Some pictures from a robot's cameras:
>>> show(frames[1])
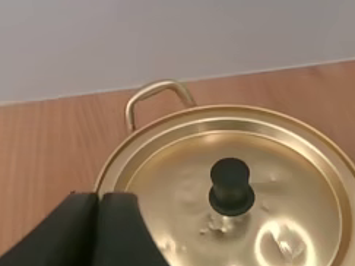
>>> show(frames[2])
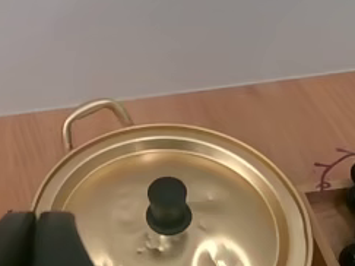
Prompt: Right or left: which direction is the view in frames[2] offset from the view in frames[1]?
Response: right

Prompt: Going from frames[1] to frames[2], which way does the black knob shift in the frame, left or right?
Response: left

